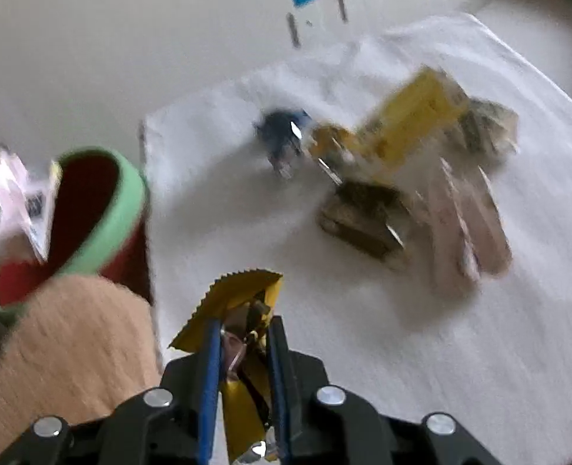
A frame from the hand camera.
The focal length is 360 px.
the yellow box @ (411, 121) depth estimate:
10.5 inches
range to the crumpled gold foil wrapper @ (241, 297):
4.7 inches
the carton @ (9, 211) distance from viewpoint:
6.3 inches
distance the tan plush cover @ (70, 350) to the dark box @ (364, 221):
9.4 inches
